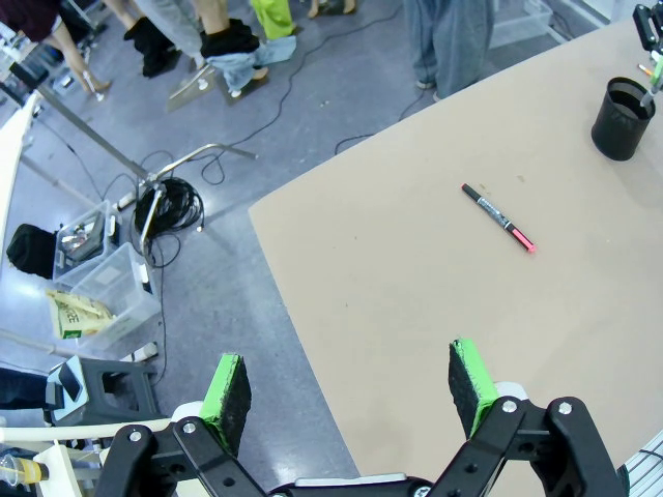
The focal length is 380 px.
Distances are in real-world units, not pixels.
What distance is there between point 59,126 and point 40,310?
1957 millimetres

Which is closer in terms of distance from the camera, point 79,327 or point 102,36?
point 79,327

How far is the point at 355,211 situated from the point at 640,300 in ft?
1.38

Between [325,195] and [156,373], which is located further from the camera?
[156,373]

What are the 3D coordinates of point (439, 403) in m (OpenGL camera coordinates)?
(0.128, -0.177, -0.407)

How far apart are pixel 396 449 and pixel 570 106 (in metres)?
0.57

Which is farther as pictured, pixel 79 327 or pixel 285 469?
pixel 79 327

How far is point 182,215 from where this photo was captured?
180.4 centimetres

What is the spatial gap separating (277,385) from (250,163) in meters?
1.08

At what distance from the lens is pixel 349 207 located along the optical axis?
53.6cm

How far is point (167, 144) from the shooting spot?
2084mm

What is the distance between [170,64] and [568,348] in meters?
2.98

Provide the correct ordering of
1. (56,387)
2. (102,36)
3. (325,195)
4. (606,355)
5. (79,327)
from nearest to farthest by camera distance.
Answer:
1. (606,355)
2. (325,195)
3. (56,387)
4. (79,327)
5. (102,36)

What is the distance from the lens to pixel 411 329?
449 mm

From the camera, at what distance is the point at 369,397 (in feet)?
1.42

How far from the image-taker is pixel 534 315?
1.341ft

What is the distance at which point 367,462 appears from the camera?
404 millimetres

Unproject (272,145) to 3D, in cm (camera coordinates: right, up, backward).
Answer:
(-29.1, 54.2, -181.2)

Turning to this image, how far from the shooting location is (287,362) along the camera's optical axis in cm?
141.3

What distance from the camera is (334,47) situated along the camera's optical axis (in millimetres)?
1976

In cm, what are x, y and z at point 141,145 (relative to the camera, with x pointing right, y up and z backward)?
(-124.2, 70.9, -217.5)

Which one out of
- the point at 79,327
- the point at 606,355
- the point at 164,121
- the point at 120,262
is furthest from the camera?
the point at 164,121

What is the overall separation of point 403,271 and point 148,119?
2.41m
